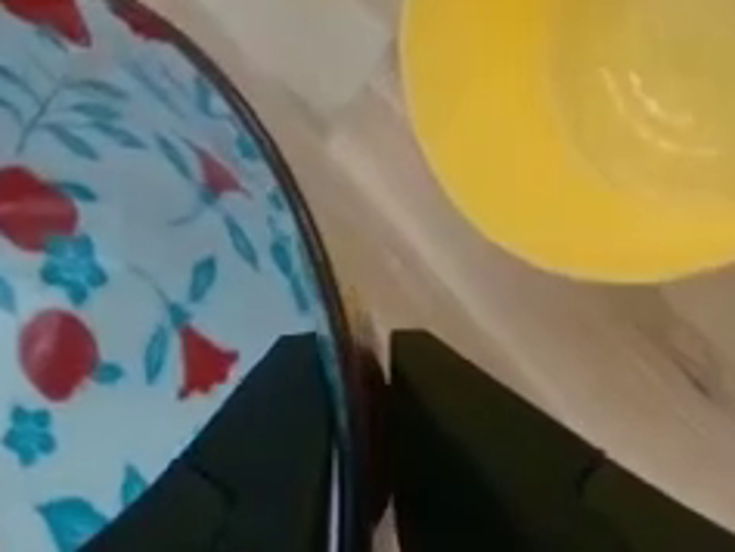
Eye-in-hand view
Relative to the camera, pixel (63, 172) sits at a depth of 138 mm.
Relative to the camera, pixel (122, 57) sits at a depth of 122 mm.
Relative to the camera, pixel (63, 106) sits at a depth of 131 mm.
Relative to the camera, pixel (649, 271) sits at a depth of 210 mm.
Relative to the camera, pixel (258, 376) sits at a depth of 93 mm.
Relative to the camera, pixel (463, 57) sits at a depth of 257 mm.
